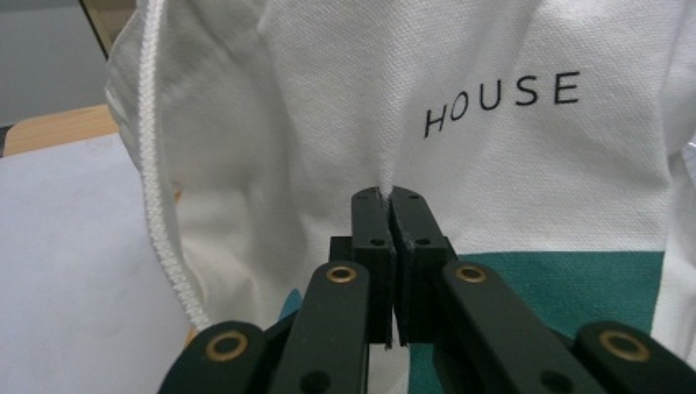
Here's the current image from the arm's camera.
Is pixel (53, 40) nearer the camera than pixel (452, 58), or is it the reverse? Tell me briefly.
Pixel (452, 58), it seems.

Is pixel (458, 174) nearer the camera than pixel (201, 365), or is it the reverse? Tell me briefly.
Pixel (201, 365), it seems.

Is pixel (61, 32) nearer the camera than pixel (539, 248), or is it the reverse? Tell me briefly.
Pixel (539, 248), it seems.

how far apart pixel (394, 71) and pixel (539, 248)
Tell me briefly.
It's about 2.5in.

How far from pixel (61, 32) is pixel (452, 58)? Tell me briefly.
Looks like 55.7in.

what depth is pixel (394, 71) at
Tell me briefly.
Depth: 3.7in.

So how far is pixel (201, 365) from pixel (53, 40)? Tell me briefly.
Looks like 56.7in.

